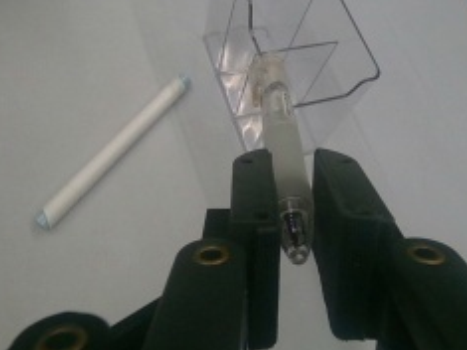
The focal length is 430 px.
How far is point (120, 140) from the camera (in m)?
0.296
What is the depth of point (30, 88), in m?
0.307
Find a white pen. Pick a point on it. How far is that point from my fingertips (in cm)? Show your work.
Where the fingertips would meet: pixel (278, 190), depth ≈ 11.2 cm
White pen: pixel (96, 168), depth ≈ 28.6 cm
Forward = object depth - fingertip depth = 28.6 - 11.2 = 17.4 cm
Right of the fingertips ≈ -10.6 cm
Down from the fingertips ≈ -0.2 cm
Distance = sqrt(forward^2 + right^2 + down^2) = sqrt(17.4^2 + (-10.6)^2 + (-0.2)^2) = 20.4 cm
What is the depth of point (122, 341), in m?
0.061
